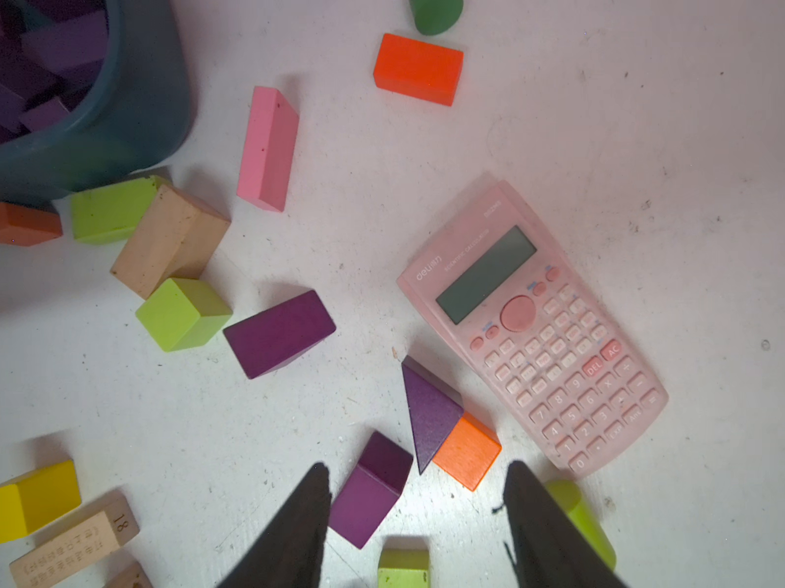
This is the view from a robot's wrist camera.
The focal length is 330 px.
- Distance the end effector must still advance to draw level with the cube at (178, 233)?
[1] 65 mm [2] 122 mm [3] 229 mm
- 2
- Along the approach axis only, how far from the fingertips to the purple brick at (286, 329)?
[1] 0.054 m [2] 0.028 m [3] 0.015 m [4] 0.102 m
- 4
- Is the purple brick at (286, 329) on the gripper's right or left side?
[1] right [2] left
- 2
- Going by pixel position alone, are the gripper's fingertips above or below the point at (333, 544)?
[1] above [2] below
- 1
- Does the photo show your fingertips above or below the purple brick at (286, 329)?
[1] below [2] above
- 1
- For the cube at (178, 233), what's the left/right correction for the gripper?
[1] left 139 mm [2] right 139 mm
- 1
